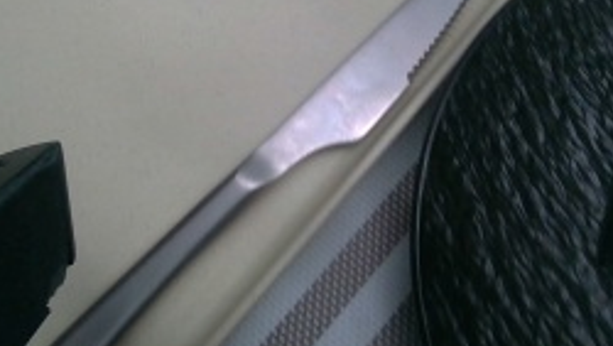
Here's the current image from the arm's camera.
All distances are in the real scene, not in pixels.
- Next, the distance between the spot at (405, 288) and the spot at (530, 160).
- About 5.1 centimeters, straight-line.
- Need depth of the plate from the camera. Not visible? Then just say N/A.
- 15.6 centimeters.
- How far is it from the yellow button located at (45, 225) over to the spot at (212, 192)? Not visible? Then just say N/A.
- N/A
